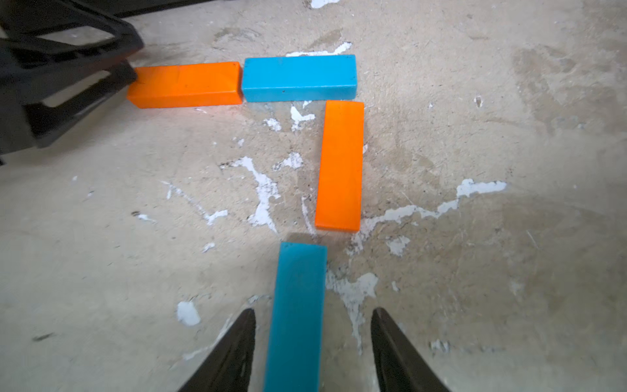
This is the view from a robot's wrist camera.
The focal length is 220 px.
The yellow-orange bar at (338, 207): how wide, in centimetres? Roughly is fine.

I'd say 3 centimetres.

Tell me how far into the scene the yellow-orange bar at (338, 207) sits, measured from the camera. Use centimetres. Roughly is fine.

The depth is 14 centimetres.

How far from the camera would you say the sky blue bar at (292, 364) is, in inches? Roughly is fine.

Around 5 inches.

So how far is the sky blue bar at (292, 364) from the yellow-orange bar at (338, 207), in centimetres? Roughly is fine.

Approximately 8 centimetres.

